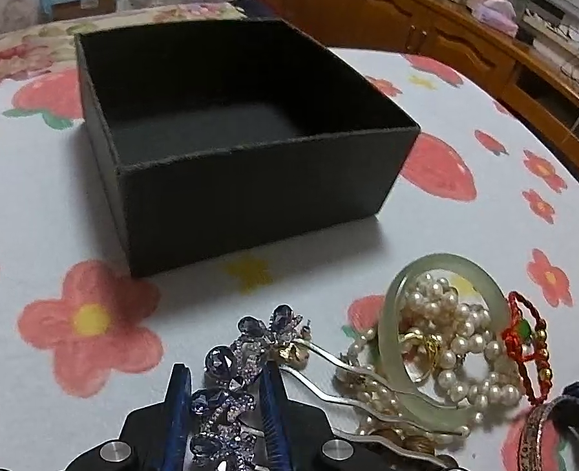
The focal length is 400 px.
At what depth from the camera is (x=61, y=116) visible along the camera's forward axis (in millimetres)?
208

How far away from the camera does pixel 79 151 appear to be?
0.623 ft

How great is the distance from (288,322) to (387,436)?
0.179 feet

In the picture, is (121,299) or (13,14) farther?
(13,14)

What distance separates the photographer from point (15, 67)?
0.78 metres

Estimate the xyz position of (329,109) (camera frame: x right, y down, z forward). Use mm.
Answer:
(24, -70, 213)

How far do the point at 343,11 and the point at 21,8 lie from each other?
4.891ft

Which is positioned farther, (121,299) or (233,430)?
(121,299)

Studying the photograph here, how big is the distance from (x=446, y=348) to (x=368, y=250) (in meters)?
0.06

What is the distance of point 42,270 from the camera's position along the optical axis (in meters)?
0.14

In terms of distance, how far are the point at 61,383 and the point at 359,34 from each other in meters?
1.74

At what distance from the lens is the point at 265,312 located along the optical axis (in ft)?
0.50

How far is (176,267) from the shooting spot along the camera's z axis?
0.504 feet

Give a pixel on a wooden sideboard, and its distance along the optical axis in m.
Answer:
[421,10], 1.266 m

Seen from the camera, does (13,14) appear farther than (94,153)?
Yes

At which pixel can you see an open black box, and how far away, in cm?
(245, 198), 14.2 cm

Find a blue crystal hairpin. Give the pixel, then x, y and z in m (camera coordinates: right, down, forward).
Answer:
[220,444], at (-0.019, 0.062, 0.106)

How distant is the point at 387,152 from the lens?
0.541ft

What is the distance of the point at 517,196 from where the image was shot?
0.27m

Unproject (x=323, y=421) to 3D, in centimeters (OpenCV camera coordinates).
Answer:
(0.9, 4.4, 8.8)
